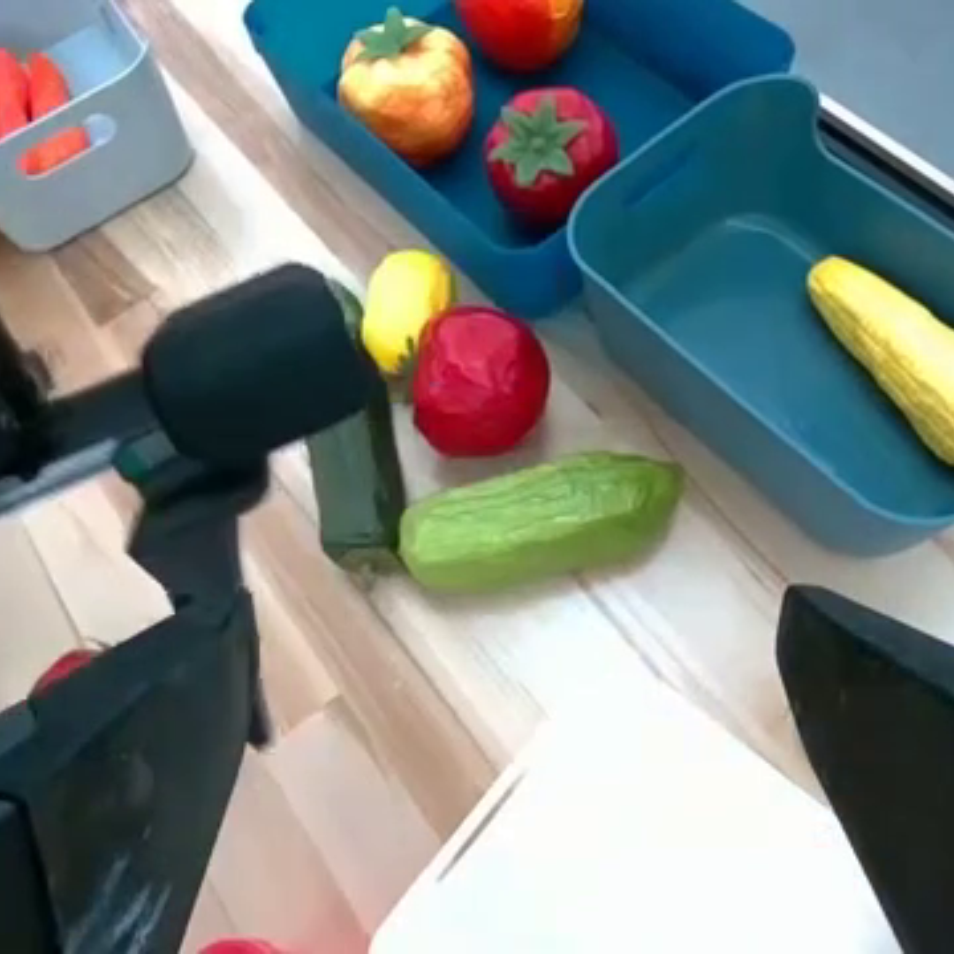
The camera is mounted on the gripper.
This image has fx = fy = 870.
### Does the end effector need a leftward or rightward shift to align with the cucumber near (563, 518)?
right

### Is the fingertip distance to the red fruit near (478, 380) shorter than 19 centimeters? Write 1 for yes and 0 for no.
0

### How far ahead of the fingertips is the cucumber near (563, 518), measured along the gripper's pointing direction? In centimetres, please. Roughly is fine. Leave out the unit.
23

